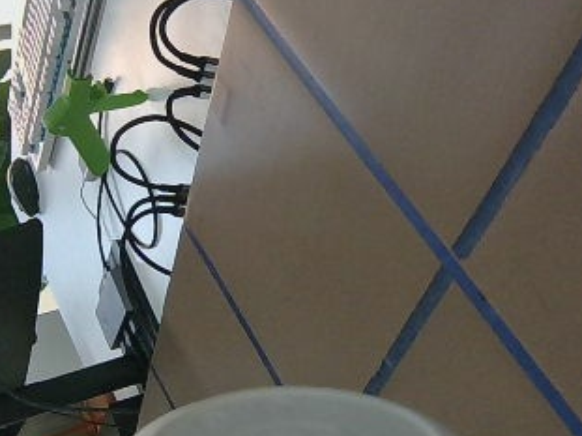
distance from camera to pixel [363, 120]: 48.5 cm.
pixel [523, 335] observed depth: 42.1 cm.
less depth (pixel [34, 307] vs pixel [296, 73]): Pixel [296, 73].
